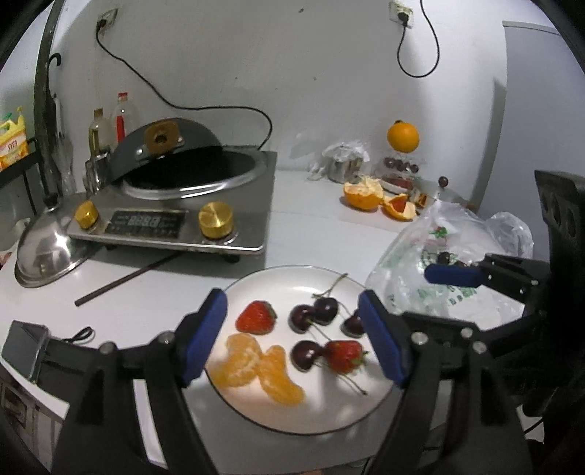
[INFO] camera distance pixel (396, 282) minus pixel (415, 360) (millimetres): 193
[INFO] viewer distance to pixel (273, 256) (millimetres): 326
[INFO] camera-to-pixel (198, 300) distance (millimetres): 244
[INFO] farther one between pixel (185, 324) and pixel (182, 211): pixel (182, 211)
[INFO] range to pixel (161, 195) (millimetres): 280
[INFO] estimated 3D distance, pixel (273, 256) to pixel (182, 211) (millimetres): 144
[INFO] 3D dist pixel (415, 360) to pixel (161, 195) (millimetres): 334
